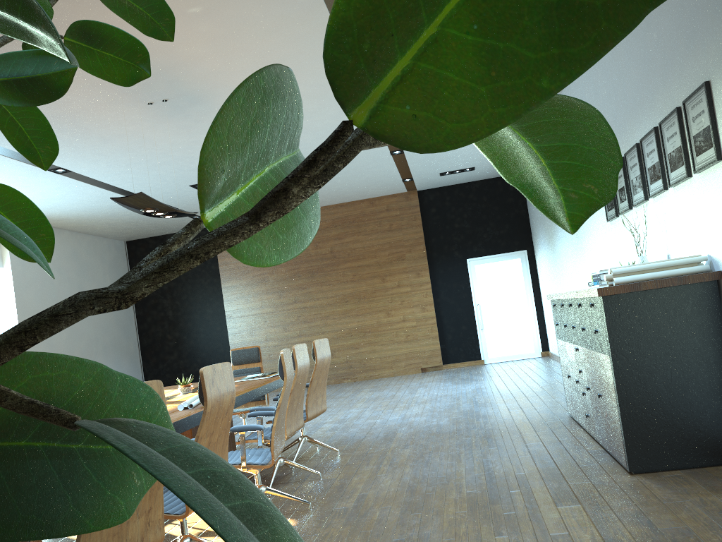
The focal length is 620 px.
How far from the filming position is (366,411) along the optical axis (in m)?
8.51

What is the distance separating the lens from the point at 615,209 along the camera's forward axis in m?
6.09

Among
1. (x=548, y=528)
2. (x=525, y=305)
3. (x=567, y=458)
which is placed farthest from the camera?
(x=525, y=305)

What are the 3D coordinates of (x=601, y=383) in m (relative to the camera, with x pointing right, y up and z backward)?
(1.73, -0.60, -4.49)

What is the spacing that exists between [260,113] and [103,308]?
0.16 m

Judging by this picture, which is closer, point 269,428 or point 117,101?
point 269,428

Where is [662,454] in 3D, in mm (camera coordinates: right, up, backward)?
(1944, -998, -4028)

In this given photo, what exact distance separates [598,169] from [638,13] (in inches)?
11.0

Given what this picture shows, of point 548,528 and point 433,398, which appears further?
point 433,398

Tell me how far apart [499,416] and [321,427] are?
88.2 inches

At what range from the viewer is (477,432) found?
19.9ft

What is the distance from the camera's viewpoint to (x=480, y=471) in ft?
15.3

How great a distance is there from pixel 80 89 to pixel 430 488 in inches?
185

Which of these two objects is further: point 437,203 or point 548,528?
point 437,203

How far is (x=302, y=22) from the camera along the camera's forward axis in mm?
5090

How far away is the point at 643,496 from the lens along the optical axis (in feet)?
11.9

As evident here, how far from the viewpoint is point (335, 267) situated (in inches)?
513

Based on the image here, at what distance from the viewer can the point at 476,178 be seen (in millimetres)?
12534

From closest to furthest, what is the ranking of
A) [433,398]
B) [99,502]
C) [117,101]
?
[99,502]
[117,101]
[433,398]

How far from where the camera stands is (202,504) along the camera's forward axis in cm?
25

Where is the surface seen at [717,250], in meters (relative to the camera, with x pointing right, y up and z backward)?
(2.27, 0.31, -3.98)

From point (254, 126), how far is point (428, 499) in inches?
161

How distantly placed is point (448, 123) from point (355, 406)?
29.7 ft
